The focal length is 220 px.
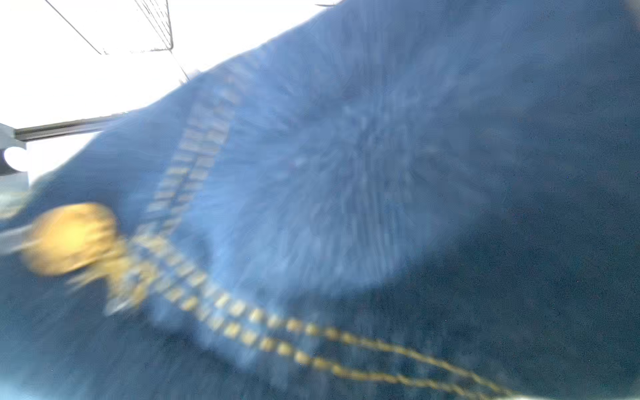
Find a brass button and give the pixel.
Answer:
(72, 239)

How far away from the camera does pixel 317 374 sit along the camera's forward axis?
6.9cm

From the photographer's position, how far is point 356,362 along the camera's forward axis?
0.250ft

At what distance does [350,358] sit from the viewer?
76mm

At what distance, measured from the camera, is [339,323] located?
8.7 centimetres
